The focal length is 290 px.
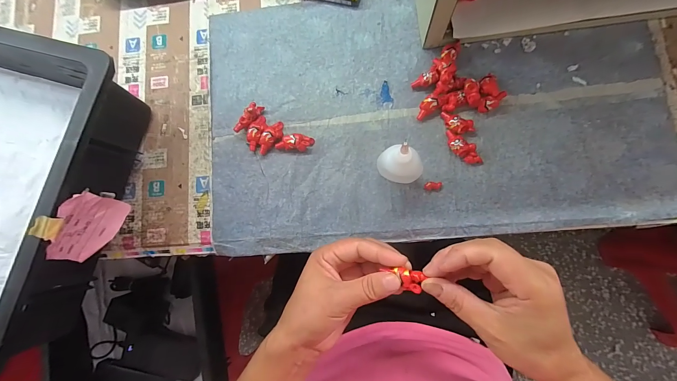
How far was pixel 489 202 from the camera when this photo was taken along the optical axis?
0.31 meters

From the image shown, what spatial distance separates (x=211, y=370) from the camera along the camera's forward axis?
49.1cm

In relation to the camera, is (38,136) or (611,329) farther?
(611,329)

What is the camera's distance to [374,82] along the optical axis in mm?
340

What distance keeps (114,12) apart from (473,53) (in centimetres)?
45.9

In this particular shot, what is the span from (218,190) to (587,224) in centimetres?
40.1

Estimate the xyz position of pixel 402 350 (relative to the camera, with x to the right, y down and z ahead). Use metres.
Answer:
(0.074, 0.186, 0.341)

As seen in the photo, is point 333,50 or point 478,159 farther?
point 333,50

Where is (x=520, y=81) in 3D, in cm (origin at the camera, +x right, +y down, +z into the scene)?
(20.2, -12.1, 32.4)

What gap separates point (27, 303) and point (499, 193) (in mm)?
459

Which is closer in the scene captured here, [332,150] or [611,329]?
[332,150]

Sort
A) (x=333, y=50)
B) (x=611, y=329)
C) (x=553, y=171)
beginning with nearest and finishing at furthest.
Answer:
(x=553, y=171) < (x=333, y=50) < (x=611, y=329)

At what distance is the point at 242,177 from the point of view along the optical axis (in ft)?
1.12

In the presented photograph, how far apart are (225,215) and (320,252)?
5.12 inches

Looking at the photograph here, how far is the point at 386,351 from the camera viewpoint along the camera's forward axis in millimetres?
341

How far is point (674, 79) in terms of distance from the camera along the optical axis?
30.9cm

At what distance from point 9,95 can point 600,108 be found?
0.70 meters

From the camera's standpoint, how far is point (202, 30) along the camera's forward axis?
14.57 inches

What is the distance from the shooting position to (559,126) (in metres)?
0.31

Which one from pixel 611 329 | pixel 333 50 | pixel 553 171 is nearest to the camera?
pixel 553 171

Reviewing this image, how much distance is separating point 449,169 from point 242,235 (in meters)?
0.24

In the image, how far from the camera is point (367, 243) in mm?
263

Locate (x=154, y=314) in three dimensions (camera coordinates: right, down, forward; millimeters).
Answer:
(-366, 247, 580)
